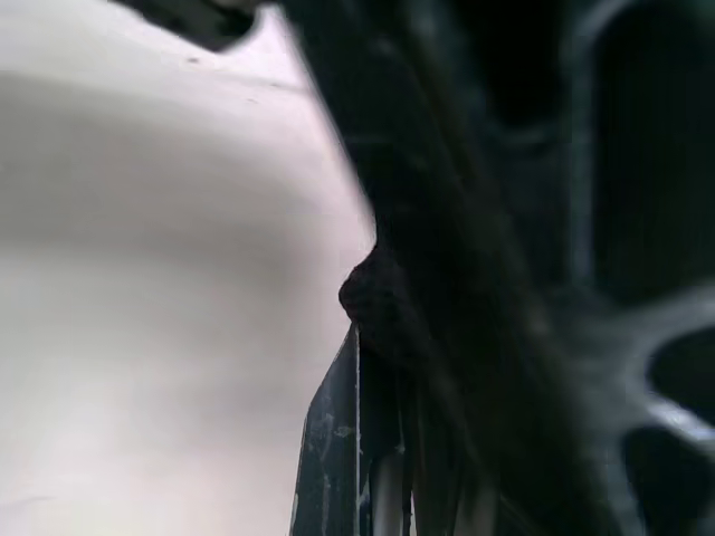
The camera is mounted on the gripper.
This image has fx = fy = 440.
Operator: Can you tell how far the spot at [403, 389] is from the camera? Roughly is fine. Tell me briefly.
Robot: Estimated at 3 inches.
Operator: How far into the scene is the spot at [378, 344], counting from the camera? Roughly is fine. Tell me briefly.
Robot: Looks like 3 inches.
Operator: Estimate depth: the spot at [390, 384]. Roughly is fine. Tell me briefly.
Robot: 3 inches, roughly.
